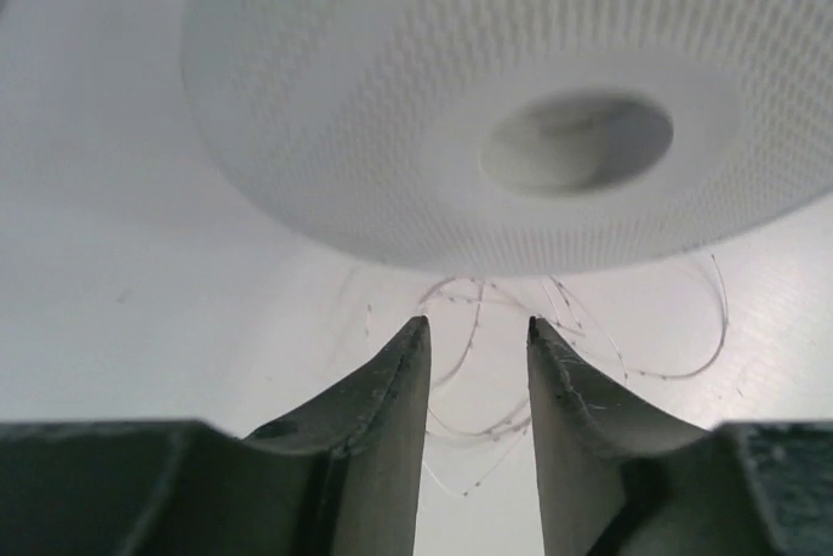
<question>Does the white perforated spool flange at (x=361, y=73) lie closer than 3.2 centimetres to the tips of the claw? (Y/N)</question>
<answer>N.</answer>
